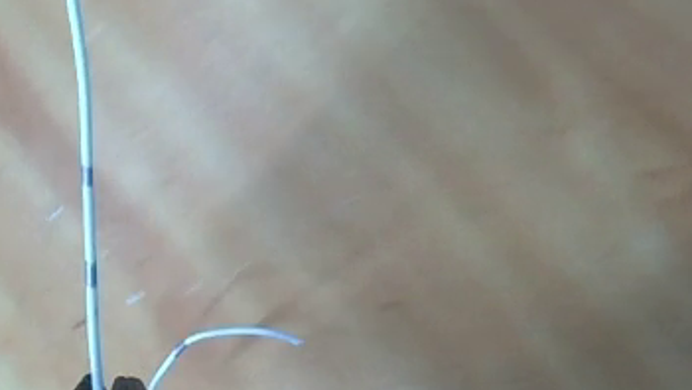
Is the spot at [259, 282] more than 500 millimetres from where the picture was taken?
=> no
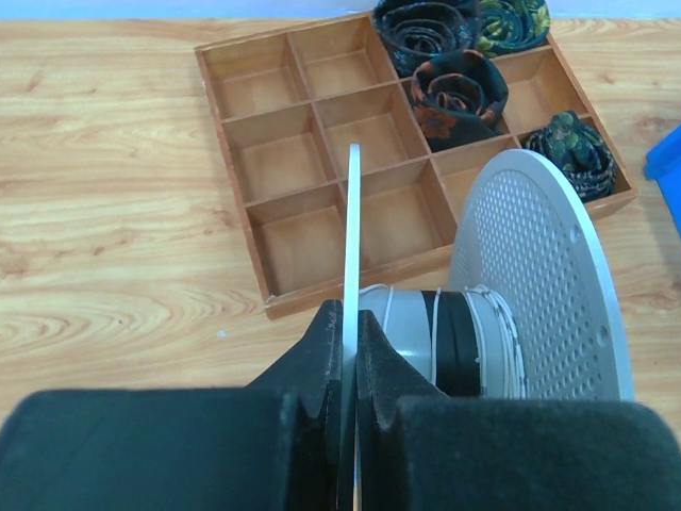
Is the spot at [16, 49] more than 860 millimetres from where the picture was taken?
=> no
